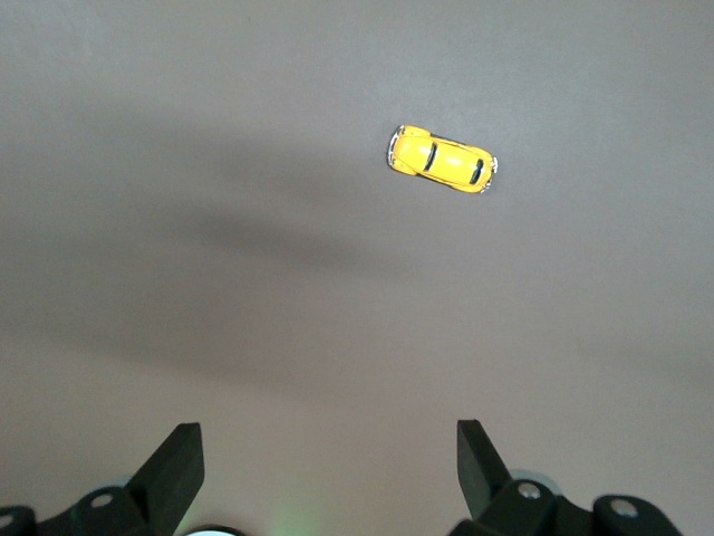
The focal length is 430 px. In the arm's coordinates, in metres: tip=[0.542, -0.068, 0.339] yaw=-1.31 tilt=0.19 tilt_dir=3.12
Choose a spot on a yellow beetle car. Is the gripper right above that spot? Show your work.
Yellow beetle car: pixel (462, 166)
Spot straight below the gripper: (362, 236)
Offset right in the picture ≈ 0.099 m
Offset up in the picture ≈ 0.078 m
Picture right, in the arm's axes = (cos(yaw), sin(yaw)) = (cos(-1.31), sin(-1.31)) = (0.258, -0.966)
Picture up, in the arm's axes = (-sin(yaw), cos(yaw)) = (0.966, 0.258)
Move = offset right × picture right + offset up × picture up = 0.099 × (0.258, -0.966) + 0.078 × (0.966, 0.258) = (0.101, -0.076) m
Goal = tip + move = (0.542, -0.068) + (0.101, -0.076) = (0.643, -0.144) m
Distance to move = √(0.101² + (-0.076)²) = 0.126 m
Lined up (within 0.02 m)? 0.126 ≥ 0.02, so no
